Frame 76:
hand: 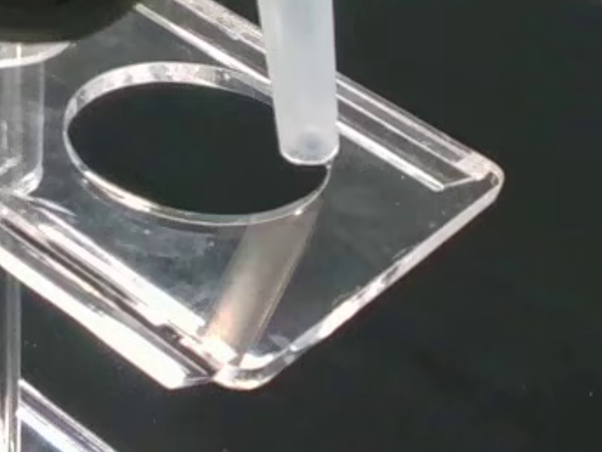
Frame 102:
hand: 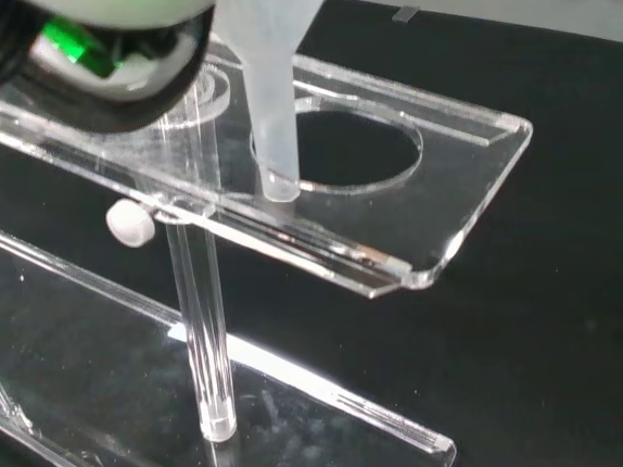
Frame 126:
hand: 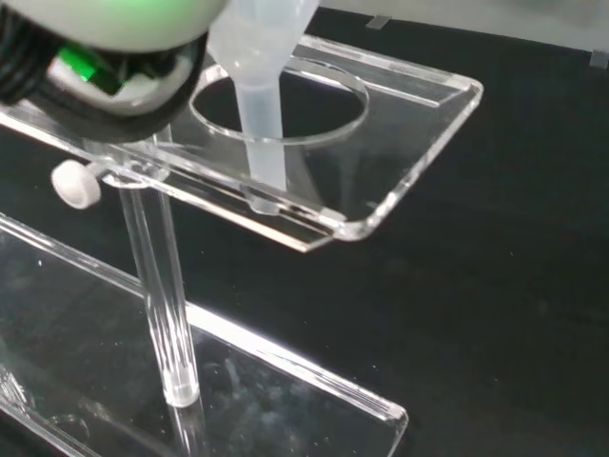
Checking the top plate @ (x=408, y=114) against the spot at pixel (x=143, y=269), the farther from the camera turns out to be the spot at pixel (x=143, y=269).
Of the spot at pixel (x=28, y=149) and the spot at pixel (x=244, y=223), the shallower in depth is the spot at pixel (x=244, y=223).
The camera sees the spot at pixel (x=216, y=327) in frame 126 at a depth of 322 mm.
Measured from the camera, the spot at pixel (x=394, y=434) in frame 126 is 276 mm away.
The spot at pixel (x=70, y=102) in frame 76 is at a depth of 187 mm.
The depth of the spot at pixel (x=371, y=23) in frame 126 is 704 mm.
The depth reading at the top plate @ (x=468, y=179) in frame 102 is 163 mm.
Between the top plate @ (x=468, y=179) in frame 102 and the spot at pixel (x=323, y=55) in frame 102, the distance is 509 mm.
